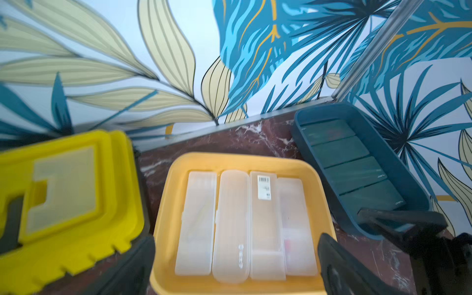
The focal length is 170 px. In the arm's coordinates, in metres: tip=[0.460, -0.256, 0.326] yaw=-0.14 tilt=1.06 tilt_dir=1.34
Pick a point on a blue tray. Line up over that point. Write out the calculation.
Blue tray: at (329, 188)
Going straight down, the gripper lands at: (212, 257)
Gap right in the picture ≈ 0.266 m
Gap up in the picture ≈ 0.129 m
Picture right, in the arm's axes = (cos(yaw), sin(yaw)) = (cos(-0.14), sin(-0.14)) = (0.990, -0.140)
Picture up, in the arm's axes = (-sin(yaw), cos(yaw)) = (0.140, 0.990)
Move = gap right * picture right + gap up * picture up = 0.266 * (0.990, -0.140) + 0.129 * (0.140, 0.990) = (0.281, 0.090) m
Goal = tip + move = (0.460, -0.256) + (0.281, 0.090) = (0.741, -0.166) m
Length of the move = sqrt(0.281^2 + 0.090^2) = 0.295 m
Lined up to begin with (within 0.02 m)? 0.295 >= 0.02, so no
